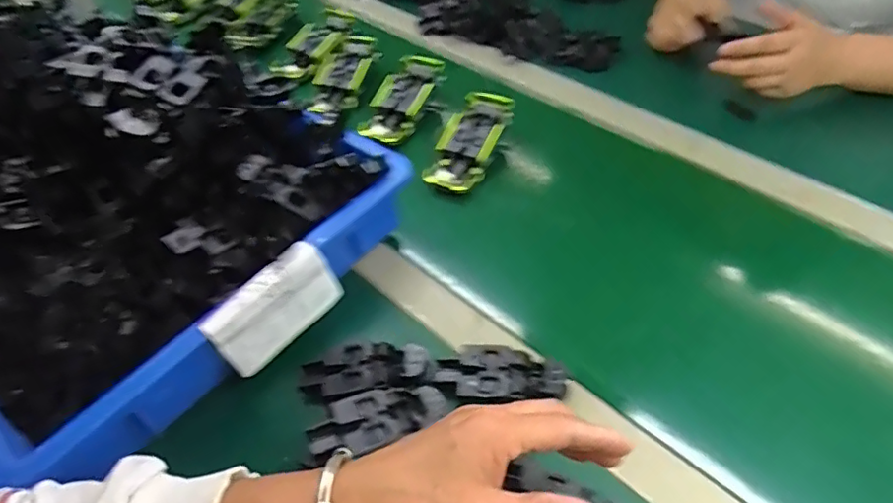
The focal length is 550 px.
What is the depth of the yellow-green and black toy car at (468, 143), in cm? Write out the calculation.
Edge pixels: (493, 92), (444, 190)
Real span: about 12.1 cm
Span in pixels = sqrt((493 - 444)^2 + (190 - 92)^2) = 110 px
Distance = focal length * real span / span in pixels = 550 * 12.1 / 110 = 60.5 cm
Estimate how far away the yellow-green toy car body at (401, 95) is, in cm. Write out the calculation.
Edge pixels: (422, 55), (379, 142)
Real span: about 11.8 cm
Span in pixels = sqrt((422 - 379)^2 + (142 - 55)^2) = 97 px
Distance = focal length * real span / span in pixels = 550 * 11.8 / 97 = 66.9 cm
